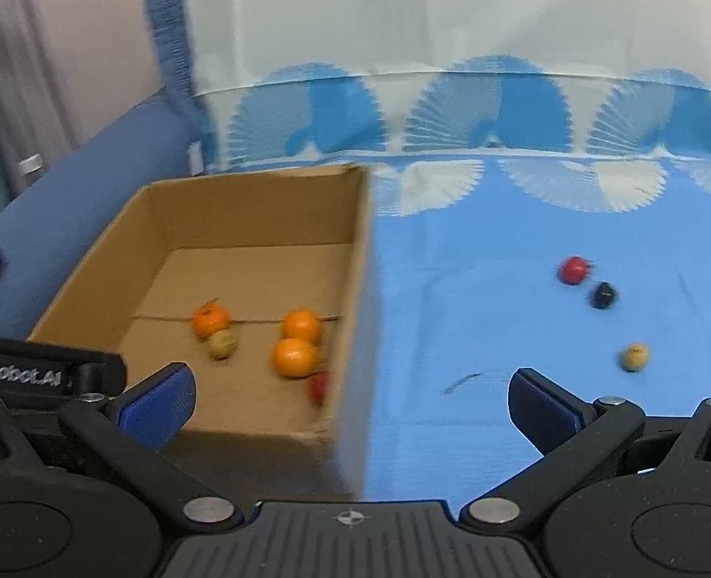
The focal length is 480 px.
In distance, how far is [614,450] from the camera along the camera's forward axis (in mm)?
73

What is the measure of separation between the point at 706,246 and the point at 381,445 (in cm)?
48.6

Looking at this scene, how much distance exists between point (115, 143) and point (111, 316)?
320 millimetres

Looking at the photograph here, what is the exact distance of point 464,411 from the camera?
418mm

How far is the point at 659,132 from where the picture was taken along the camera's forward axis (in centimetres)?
66.0

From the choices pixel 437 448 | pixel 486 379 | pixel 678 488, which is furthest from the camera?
pixel 486 379

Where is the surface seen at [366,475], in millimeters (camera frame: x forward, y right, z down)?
(383, 9, 154)

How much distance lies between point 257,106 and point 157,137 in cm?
17.1

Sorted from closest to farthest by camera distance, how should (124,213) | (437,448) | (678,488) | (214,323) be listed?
(678,488)
(437,448)
(214,323)
(124,213)

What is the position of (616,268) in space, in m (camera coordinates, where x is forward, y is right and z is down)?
(0.517, 0.310, -0.020)

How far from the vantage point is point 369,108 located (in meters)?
0.727

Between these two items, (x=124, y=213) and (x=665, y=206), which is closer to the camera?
(x=124, y=213)

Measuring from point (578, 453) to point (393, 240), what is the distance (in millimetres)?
565

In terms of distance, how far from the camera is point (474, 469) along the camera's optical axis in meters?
0.371

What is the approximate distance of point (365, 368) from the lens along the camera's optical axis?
39.1 centimetres

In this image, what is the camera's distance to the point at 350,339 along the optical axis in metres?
0.332

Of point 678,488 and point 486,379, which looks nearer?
point 678,488

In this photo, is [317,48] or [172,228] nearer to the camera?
[172,228]

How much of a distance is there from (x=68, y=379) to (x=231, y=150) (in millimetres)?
702

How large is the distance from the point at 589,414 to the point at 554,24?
2.373ft

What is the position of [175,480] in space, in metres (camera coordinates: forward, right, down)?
(0.066, -0.027, 0.029)

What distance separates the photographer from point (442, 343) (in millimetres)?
485

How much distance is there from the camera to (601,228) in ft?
1.893
